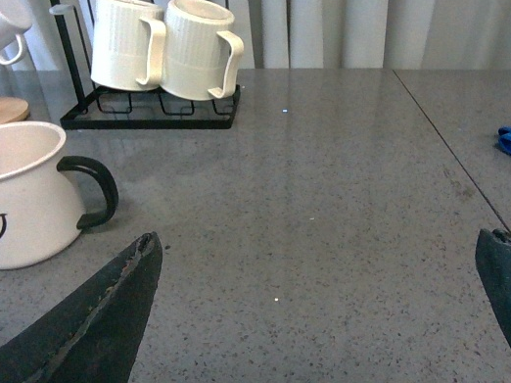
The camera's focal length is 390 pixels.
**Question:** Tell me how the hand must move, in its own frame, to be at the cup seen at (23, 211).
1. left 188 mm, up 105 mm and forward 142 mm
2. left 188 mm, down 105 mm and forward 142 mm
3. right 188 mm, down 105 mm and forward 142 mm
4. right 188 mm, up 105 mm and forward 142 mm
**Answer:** 2

